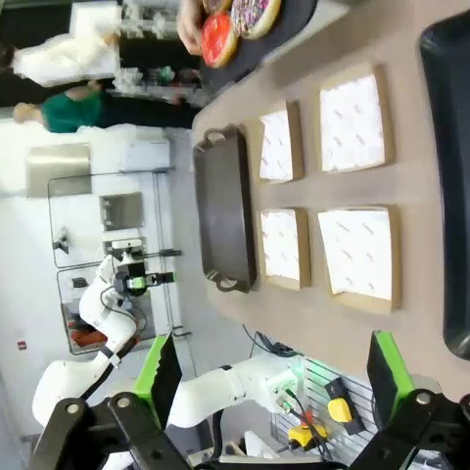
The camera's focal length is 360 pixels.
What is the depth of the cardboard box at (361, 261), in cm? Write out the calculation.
Real size ≈ 15.0 cm
Opposite edges: (357, 206), (365, 310)
Size in pixels = sqrt((365 - 357)^2 + (310 - 206)^2) = 104 px
Depth = focal length * real size / size in pixels = 360 * 15.0 / 104 = 51.9 cm
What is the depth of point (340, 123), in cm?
51.3
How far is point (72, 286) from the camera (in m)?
3.484
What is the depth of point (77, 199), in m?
3.508
